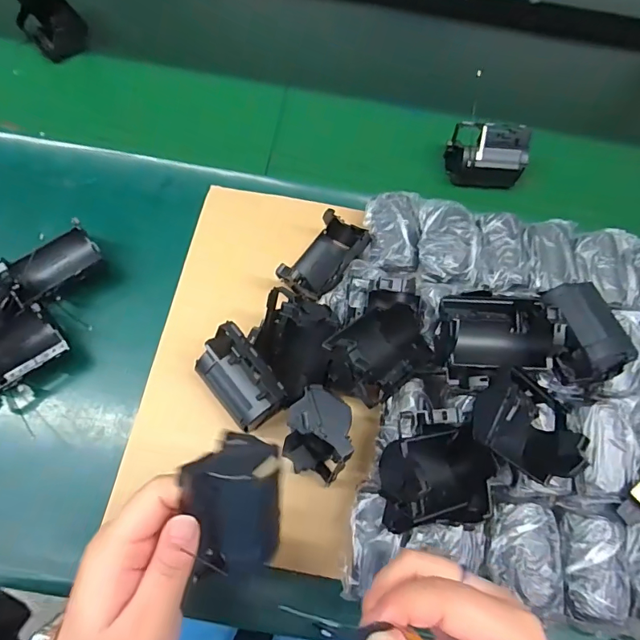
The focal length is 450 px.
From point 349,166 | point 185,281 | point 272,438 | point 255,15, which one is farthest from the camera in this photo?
point 255,15

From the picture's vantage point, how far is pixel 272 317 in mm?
330

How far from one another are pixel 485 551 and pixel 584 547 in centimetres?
6.2

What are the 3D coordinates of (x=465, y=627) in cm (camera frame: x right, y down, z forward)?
(6.0, 12.6, 17.8)

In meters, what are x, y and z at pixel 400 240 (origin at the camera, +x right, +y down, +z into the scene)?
(0.064, -0.063, 0.359)

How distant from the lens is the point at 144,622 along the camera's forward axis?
20.2cm

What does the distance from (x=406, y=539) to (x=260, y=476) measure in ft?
0.41

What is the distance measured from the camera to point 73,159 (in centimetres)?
41.8

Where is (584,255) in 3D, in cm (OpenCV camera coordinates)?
(21.3, -5.2, 36.3)

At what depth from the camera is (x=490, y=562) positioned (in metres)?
0.28

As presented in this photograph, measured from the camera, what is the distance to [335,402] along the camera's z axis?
0.946 feet

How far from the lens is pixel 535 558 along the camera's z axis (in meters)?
0.28

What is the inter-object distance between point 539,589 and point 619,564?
0.06 m

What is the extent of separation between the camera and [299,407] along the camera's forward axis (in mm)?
281

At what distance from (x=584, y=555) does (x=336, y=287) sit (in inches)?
9.60

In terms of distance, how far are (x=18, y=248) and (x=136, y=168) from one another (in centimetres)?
12.3

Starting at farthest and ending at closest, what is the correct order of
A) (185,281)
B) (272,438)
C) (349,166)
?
(349,166)
(185,281)
(272,438)

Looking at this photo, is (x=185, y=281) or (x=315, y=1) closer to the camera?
(x=185, y=281)

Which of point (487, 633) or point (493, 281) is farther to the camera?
point (493, 281)

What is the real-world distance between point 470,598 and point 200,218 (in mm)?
349

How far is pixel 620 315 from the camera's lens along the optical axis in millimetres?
343

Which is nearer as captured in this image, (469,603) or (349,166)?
(469,603)

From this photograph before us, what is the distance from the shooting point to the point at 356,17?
643 millimetres
